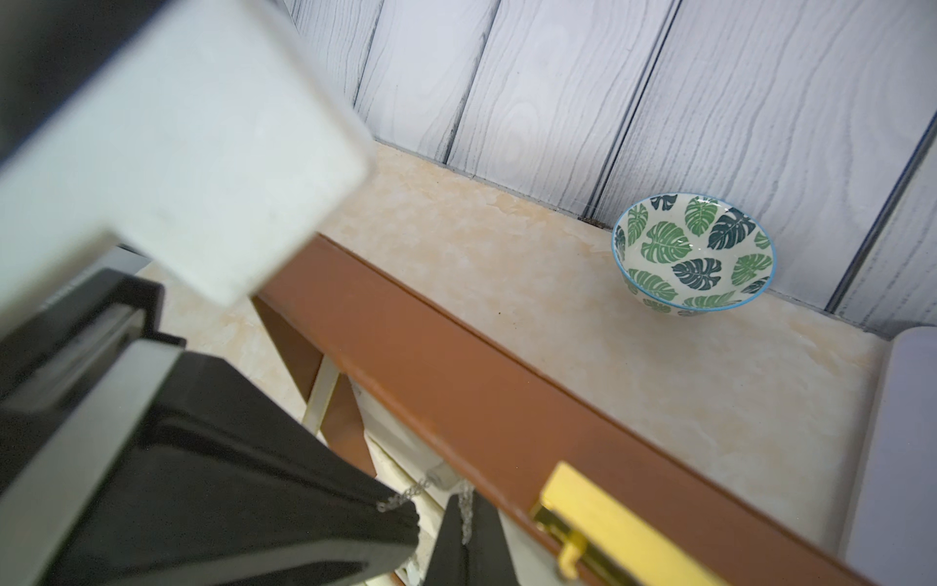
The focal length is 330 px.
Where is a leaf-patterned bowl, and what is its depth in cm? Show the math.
Position in the image: (694, 253)
Opposite edges: (682, 193), (705, 312)
Apparent size = √((705 − 682)² + (312 − 193)²) = 121 px
Physical size ≈ 10.2 cm
Distance from the camera = focal length × physical size ÷ apparent size = 330 × 10.2 ÷ 121 = 27.8 cm
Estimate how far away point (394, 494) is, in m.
0.096
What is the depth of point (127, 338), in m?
0.080
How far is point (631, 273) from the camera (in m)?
0.313
